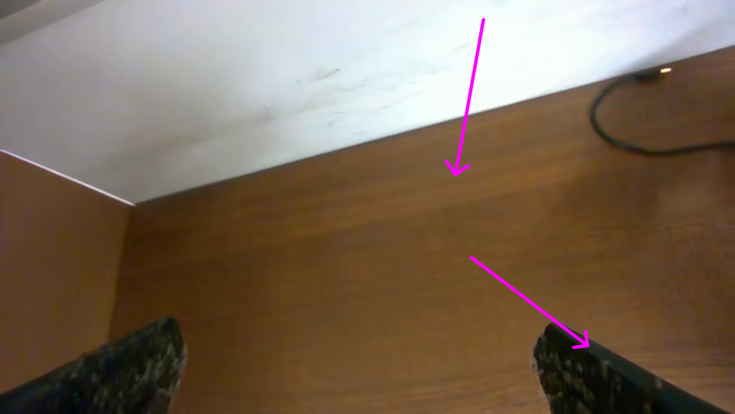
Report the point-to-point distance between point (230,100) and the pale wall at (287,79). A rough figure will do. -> From point (230,100) to the pale wall at (287,79) it is 10 centimeters.
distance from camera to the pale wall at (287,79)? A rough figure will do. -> From the viewpoint of this photo, the pale wall at (287,79) is 51 centimeters away.
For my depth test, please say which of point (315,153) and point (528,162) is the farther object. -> Looking at point (315,153) and point (528,162), the one further back is point (315,153).
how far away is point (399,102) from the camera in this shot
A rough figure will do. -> The camera is separated from point (399,102) by 58 centimeters.
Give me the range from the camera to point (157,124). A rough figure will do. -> The distance between the camera and point (157,124) comes out to 57 centimeters.
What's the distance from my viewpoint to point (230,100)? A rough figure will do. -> Relative to the camera, point (230,100) sits at a depth of 54 centimeters.
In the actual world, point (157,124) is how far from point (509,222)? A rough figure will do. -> The 3D distance between point (157,124) and point (509,222) comes to 55 centimeters.
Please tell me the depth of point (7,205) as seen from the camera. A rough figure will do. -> The depth of point (7,205) is 58 centimeters.
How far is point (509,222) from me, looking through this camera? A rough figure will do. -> In this image, the depth of point (509,222) is roughly 53 centimeters.
